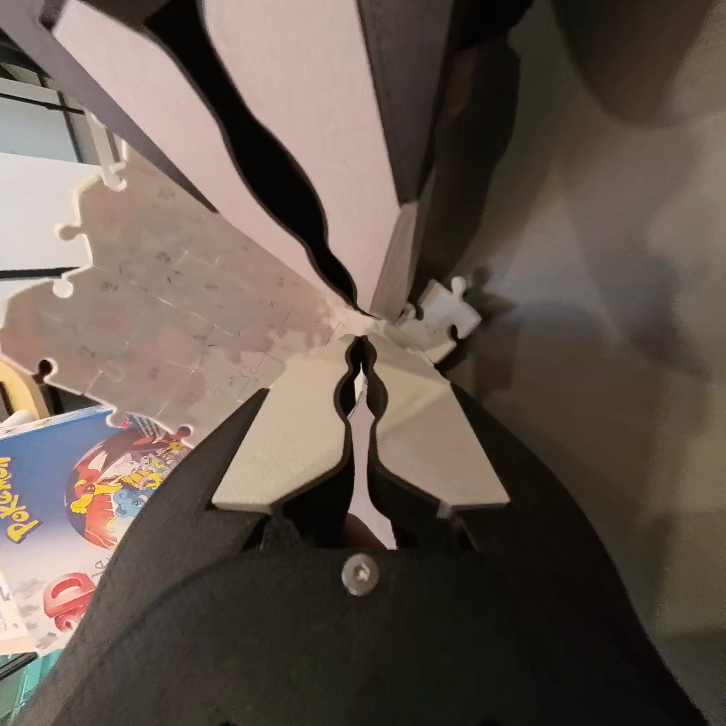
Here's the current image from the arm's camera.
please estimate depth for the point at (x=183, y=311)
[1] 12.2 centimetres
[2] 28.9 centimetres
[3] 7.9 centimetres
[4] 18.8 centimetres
1
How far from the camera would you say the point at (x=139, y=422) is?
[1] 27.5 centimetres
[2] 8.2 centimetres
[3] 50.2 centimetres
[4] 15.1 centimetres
1
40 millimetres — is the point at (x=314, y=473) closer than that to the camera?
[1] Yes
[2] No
2
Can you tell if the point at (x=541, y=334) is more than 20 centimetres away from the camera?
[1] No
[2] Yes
1
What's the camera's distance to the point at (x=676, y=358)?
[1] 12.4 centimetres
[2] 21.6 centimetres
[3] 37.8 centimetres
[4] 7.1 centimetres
4
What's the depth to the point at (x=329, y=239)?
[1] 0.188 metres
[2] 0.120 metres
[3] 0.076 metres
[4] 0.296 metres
3
